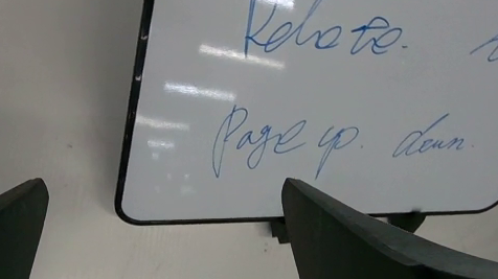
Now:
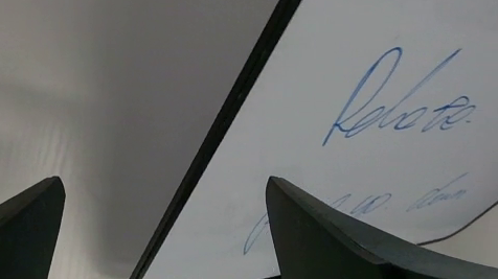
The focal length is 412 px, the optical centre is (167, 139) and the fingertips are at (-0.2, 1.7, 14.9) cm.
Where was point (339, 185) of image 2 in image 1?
[287, 107]
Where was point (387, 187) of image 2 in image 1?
[351, 121]
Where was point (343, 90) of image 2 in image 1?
[239, 4]
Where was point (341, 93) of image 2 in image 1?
[239, 6]
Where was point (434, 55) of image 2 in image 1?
out of view
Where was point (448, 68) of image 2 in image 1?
out of view
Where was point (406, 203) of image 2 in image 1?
[387, 146]
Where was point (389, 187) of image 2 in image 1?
[353, 121]
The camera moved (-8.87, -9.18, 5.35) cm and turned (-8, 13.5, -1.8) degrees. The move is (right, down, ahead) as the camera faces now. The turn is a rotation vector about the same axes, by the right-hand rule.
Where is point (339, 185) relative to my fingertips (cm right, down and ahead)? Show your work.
Same point in image 1: (287, 107)
Lens distortion: small
Corrected for the turn = (287, 107) rotated by (8, -13.5, 1.8) degrees = (190, 53)
Parallax in x = 190 - 339 = -149 px
Pixels from centre = 190 - 167 = 23 px
Depth = (focal length · move right - pixels from centre · move ahead) / parallax = (412 · (-8.87) - 23 · 5.35) / (-149) = (-3654.44 - 123.05) / (-149) = -3777.49 / (-149) = 25.4 cm
Right of the camera = (x - centre x) · depth / focal length = (339 - 167) · 25.4 / 412 = 10.6 cm
Down from the camera = (y - centre y) · depth / focal length = (185 - 139) · 25.4 / 412 = 2.8 cm
Offset = (right, down, depth) - fingertips = (10.6, 2.8, 25.4) - (-0.2, 1.7, 14.9) = (10.8, 1.1, 10.5) cm
Between the fingers? no
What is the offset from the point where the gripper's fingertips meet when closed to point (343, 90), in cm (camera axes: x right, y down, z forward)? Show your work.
Same point in image 1: (239, 4)
Lens distortion: small
Corrected for the turn = (239, 4) rotated by (8, -13.5, 1.8) degrees = (148, -60)
Parallax in x = 148 - 343 = -195 px
Pixels from centre = 148 - 167 = -19 px
Depth = (focal length · move right - pixels from centre · move ahead) / parallax = (412 · (-8.87) - (-19) · 5.35) / (-195) = (-3654.44 - (-101.65)) / (-195) = -3552.79 / (-195) = 18.2 cm
Right of the camera = (x - centre x) · depth / focal length = (343 - 167) · 18.2 / 412 = 7.8 cm
Down from the camera = (y - centre y) · depth / focal length = (90 - 139) · 18.2 / 412 = -2.2 cm
Offset = (right, down, depth) - fingertips = (7.8, -2.2, 18.2) - (-0.2, 1.7, 14.9) = (8.0, -3.9, 3.3) cm
Between the fingers? no
